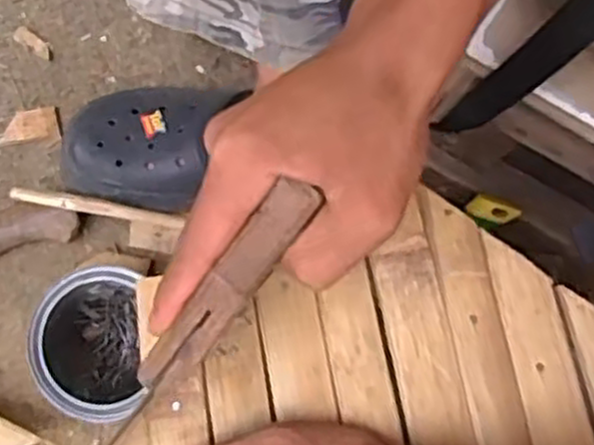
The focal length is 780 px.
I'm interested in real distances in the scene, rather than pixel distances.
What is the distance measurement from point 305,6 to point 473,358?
0.269m

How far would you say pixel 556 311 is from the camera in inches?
16.91

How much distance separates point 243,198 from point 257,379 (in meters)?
0.130

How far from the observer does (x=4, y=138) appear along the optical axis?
684 mm

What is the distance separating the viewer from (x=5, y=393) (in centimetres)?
63.7

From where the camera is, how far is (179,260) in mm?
312

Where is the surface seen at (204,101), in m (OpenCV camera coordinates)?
(-0.082, -0.106, 0.666)

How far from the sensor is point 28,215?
0.652 meters

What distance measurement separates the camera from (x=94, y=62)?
2.396 feet

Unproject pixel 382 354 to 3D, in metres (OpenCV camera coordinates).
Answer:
(0.039, 0.064, 0.406)

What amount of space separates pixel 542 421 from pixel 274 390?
129 mm

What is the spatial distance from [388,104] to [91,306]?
1.380 ft

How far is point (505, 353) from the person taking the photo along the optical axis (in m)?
0.419

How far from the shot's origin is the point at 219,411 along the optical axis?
38.9 centimetres

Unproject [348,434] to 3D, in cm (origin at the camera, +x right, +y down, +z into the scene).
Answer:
(2.0, 9.5, 37.4)

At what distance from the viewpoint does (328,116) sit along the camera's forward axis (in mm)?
298
